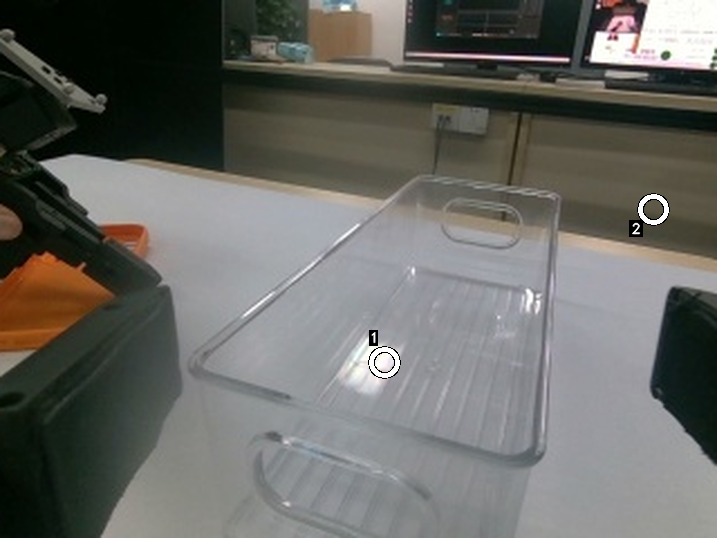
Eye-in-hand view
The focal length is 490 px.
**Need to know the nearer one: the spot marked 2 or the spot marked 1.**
The spot marked 1

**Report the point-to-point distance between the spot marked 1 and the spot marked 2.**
141.1 centimetres

